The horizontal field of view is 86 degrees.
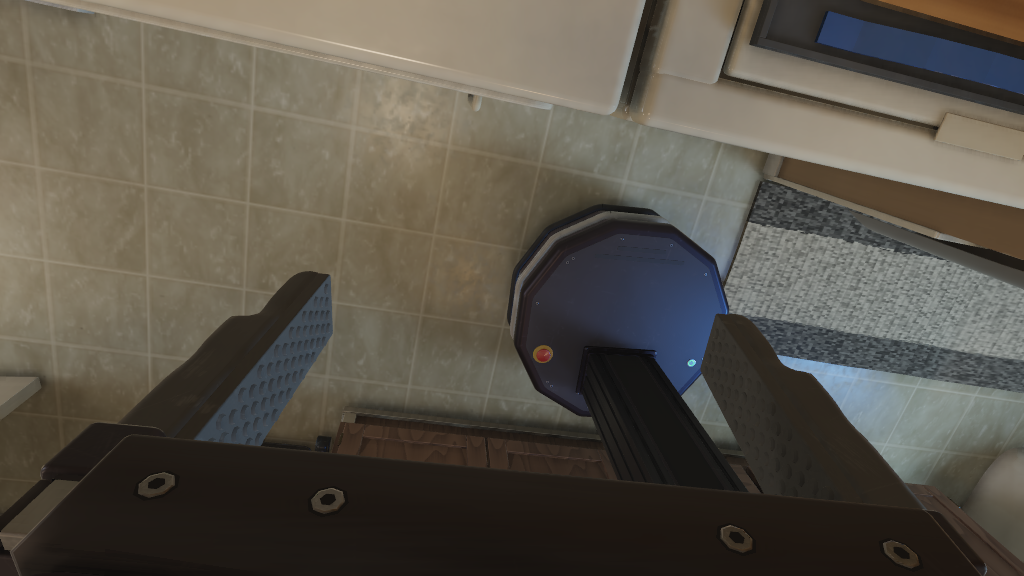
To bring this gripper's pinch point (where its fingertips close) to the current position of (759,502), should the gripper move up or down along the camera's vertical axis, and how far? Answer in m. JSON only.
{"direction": "down", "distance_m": 0.019}

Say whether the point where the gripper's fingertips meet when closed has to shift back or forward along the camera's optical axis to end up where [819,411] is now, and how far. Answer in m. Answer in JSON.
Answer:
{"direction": "back", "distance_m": 0.045}

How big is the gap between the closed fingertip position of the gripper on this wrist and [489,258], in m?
1.325

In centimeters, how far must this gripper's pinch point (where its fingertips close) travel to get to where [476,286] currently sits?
135.0

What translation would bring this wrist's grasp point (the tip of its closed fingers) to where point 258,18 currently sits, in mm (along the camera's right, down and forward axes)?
(-198, -218, 262)

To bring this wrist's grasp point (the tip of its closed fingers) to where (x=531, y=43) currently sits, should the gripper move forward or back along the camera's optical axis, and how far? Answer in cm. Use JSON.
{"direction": "forward", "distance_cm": 29.0}

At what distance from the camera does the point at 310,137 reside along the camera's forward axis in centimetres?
132.2

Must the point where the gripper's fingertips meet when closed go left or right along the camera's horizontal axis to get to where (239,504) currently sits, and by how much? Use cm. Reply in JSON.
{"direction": "left", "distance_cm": 3.5}

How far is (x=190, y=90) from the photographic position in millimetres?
1257

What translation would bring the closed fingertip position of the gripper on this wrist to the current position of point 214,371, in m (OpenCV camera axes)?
(-0.061, 0.006, -0.054)

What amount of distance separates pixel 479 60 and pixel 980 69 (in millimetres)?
425

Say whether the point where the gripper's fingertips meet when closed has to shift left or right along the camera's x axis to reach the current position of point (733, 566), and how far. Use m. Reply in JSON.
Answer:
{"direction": "right", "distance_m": 0.023}

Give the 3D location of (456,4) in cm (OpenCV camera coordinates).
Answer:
(-4.4, -22.4, 43.7)

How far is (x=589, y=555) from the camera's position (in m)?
0.064

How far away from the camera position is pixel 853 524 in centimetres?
7.3

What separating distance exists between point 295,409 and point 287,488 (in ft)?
5.464

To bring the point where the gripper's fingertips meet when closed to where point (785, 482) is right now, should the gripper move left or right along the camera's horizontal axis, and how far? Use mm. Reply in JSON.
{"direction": "right", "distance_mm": 54}

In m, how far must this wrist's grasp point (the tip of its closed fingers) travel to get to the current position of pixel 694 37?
0.403

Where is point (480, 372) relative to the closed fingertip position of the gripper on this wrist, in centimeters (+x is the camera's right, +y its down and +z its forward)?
(-9.4, 23.6, 144.7)

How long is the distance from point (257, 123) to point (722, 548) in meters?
1.441
